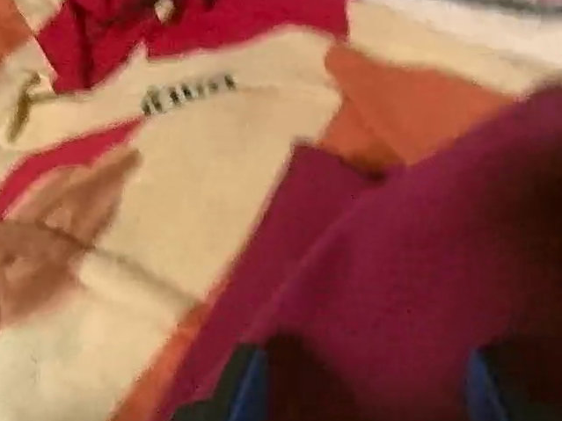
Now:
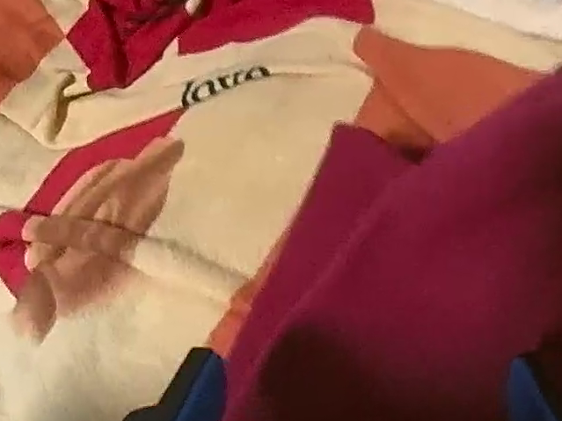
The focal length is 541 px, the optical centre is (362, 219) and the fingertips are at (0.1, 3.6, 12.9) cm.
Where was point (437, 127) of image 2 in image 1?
[405, 150]
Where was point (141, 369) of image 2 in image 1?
[80, 389]
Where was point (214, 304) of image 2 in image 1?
[159, 325]
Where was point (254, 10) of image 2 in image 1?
[226, 20]
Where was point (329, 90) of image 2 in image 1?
[294, 107]
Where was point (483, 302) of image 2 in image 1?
[445, 331]
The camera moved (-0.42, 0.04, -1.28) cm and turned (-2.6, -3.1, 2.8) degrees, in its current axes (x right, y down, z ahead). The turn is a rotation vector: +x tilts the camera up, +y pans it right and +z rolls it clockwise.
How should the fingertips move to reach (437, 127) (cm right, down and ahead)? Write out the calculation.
Match in image 1: (405, 150)
Lens distortion: small
Corrected for the turn = (405, 150) rotated by (2.6, 3.1, -2.8) degrees = (431, 122)
Parallax in x = 431 - 437 = -6 px, too small to triangulate
Estimated depth ≈ 21.4 cm
Right of the camera = (x - centre x) * depth / focal length = (437 - 362) * 21.4 / 541 = 3.0 cm
Down from the camera = (y - centre y) * depth / focal length = (127 - 219) * 21.4 / 541 = -3.6 cm
Offset = (right, down, depth) - fingertips = (3.0, -3.6, 21.4) - (0.1, 3.6, 12.9) = (2.9, -7.2, 8.5) cm
Between the fingers? no
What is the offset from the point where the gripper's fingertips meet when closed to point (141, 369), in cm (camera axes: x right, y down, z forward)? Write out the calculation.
Match in image 1: (80, 389)
Lens distortion: too large to triangulate
Estimated depth ≈ 18.6 cm
Right of the camera ≈ -8.3 cm
Down from the camera ≈ 5.7 cm
Offset = (right, down, depth) - fingertips = (-8.3, 5.7, 18.6) - (0.1, 3.6, 12.9) = (-8.4, 2.1, 5.7) cm
Between the fingers? no
